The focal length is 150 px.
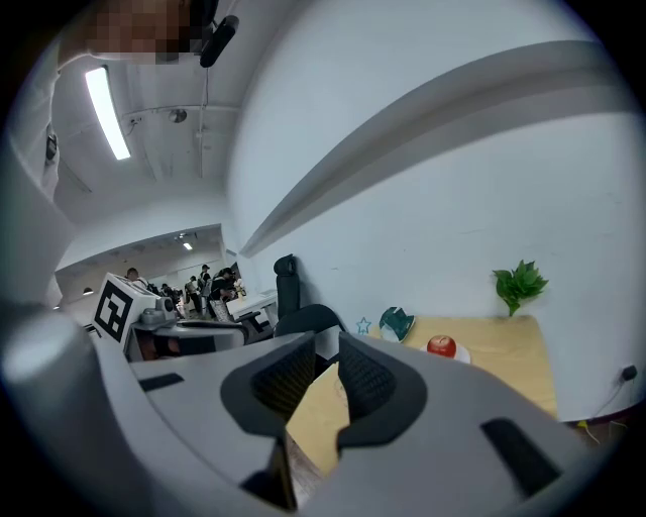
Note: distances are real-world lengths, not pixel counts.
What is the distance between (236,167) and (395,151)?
2.11 metres

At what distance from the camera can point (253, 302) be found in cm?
165.4

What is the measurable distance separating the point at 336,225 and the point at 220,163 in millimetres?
3036

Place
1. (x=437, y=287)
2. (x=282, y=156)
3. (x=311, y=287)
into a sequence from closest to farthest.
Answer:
(x=437, y=287) < (x=282, y=156) < (x=311, y=287)

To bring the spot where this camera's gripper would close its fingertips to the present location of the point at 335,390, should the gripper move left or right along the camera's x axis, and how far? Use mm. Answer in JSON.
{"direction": "right", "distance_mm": 41}

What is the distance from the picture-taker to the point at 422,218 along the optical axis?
0.50 m

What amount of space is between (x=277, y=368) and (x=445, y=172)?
2.104ft

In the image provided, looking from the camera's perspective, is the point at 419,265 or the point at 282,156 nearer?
the point at 419,265

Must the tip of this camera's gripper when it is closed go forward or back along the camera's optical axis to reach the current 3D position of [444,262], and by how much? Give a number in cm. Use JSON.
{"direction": "forward", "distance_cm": 36.3}

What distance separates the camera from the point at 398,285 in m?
0.64

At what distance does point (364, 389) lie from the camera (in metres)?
0.08

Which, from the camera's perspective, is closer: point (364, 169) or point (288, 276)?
point (364, 169)

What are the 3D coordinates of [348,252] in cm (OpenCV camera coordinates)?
(13.4, -2.7, 82.1)

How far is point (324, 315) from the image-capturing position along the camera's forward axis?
0.99 metres

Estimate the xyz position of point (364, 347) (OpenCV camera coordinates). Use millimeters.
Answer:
(27, 60, 91)

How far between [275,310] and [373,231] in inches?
71.77

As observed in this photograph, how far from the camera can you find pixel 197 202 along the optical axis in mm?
2401

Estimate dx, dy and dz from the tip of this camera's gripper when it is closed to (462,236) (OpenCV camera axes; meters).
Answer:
(0.473, -0.124, 0.298)

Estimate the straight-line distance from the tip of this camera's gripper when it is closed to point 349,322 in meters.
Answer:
0.94

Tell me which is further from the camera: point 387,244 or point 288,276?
point 288,276

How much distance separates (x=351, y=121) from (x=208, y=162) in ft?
10.20

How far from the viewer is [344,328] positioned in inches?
39.58

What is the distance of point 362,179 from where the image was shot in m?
0.64

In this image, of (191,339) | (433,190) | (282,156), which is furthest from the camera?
(282,156)

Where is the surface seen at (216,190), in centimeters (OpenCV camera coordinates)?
(-224.5, -141.2, 263.4)

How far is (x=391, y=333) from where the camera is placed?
467 mm

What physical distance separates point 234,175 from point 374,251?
2285mm
